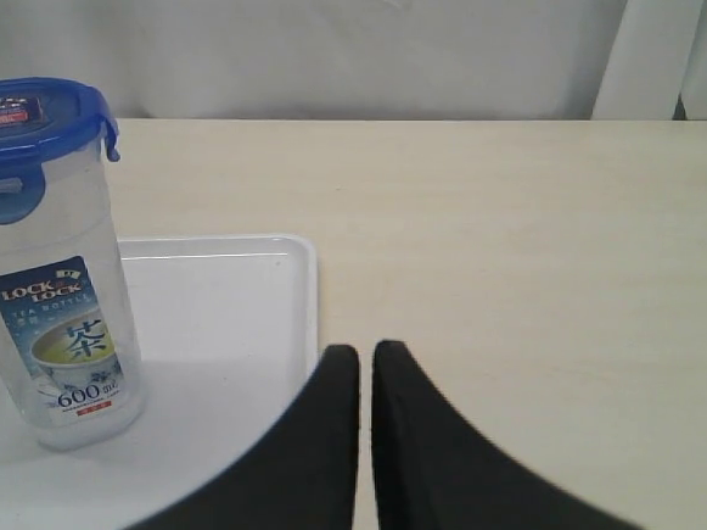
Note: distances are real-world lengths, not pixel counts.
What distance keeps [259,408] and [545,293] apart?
0.224 metres

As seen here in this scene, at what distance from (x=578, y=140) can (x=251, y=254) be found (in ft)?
1.315

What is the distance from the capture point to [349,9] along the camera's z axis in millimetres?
651

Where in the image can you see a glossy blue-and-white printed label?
(63, 336)

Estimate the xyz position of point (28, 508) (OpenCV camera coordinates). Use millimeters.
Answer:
(-160, 120, 299)

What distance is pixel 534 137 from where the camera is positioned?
668 millimetres

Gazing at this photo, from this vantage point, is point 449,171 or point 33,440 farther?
point 449,171

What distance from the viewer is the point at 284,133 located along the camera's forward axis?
2.179ft

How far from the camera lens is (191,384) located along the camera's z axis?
36.4 centimetres

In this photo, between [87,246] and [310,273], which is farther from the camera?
[310,273]

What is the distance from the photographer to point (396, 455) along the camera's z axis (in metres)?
0.082

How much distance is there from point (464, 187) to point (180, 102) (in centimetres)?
34.9

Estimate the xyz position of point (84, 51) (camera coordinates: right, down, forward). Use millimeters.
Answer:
(-294, -233, 650)

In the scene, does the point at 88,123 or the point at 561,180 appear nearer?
the point at 88,123

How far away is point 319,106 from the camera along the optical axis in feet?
2.338

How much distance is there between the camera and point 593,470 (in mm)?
323

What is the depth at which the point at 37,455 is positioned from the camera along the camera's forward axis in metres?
0.323

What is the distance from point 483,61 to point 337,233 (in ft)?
1.058
